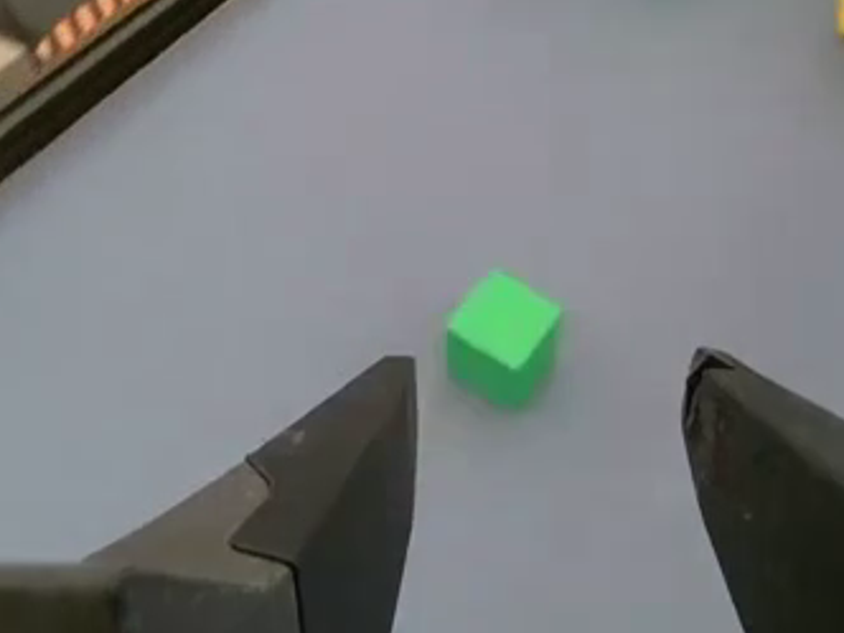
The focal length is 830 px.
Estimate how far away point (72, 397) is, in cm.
28.8
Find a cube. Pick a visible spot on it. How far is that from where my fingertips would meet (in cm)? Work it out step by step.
Where the fingertips would meet: pixel (550, 399), depth ≈ 11.0 cm
Cube: pixel (502, 339), depth ≈ 27.0 cm
Forward = object depth - fingertip depth = 27.0 - 11.0 = 16.0 cm
Right of the fingertips ≈ -0.1 cm
Down from the fingertips ≈ 0.8 cm
Distance = sqrt(forward^2 + right^2 + down^2) = sqrt(16.0^2 + (-0.1)^2 + 0.8^2) = 16.0 cm
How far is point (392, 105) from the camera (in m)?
0.385
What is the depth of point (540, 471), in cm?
27.3
